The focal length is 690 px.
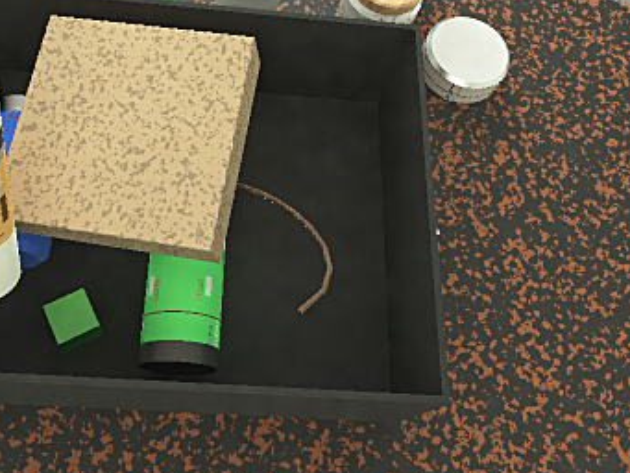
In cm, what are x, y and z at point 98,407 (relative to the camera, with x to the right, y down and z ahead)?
(-16.5, 12.9, 52.5)

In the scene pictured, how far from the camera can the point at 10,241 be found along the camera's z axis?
16.84 inches

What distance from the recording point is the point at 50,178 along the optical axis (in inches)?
18.15

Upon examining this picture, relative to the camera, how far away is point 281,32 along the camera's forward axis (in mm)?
562

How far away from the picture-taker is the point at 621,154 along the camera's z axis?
2.303 ft

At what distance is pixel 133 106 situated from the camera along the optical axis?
47.2cm

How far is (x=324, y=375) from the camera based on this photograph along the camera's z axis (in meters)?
0.57

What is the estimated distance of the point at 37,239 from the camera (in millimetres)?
510

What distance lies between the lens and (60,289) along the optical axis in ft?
1.81

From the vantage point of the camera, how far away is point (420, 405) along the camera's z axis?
0.47m

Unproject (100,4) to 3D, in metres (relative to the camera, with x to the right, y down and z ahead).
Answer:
(-0.172, -0.186, 0.525)

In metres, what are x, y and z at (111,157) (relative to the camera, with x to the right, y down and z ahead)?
(-0.141, -0.055, 0.463)
